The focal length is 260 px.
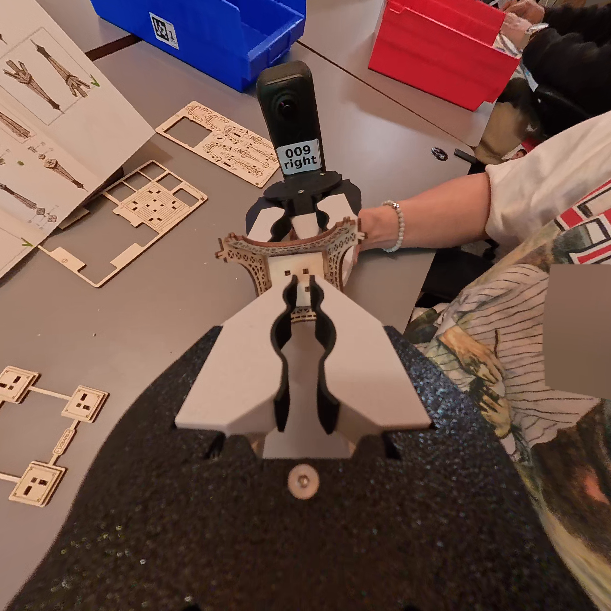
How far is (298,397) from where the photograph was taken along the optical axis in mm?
265

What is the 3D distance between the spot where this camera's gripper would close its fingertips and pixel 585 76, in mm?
1002

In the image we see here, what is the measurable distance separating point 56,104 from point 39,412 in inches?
11.56

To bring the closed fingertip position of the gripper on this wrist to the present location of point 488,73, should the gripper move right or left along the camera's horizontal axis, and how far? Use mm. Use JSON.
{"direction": "right", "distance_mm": 367}

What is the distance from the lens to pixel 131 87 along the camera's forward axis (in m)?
0.38

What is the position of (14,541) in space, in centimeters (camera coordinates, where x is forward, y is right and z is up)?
(18.5, -21.0, -17.0)

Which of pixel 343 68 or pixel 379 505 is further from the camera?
pixel 343 68

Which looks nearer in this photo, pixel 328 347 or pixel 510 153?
pixel 328 347

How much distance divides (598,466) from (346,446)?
0.586 ft

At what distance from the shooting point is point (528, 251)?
26.2cm

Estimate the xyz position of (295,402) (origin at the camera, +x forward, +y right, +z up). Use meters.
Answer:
(0.262, -0.010, -0.099)

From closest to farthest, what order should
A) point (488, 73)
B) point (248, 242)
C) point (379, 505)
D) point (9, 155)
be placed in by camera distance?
point (379, 505)
point (248, 242)
point (9, 155)
point (488, 73)

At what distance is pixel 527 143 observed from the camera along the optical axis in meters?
0.80

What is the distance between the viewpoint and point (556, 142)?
0.28 metres

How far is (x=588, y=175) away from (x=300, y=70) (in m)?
0.29

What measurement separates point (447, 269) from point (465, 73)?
0.45 metres

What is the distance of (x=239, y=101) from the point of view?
41.4cm

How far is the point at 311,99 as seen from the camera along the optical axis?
204 mm

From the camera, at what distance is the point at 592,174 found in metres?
0.24

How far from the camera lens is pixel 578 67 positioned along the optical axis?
63.4cm

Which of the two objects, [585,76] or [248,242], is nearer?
[248,242]

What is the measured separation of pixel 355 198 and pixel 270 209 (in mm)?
75

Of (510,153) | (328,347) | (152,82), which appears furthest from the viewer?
(510,153)

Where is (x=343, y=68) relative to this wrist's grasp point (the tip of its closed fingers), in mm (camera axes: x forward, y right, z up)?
(370, 77, 468)

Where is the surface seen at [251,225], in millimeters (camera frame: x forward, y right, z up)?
(211, -44, 66)

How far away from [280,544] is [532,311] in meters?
0.29

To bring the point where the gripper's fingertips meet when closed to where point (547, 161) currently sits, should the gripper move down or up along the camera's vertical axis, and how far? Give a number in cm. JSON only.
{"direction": "up", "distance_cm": 14.4}
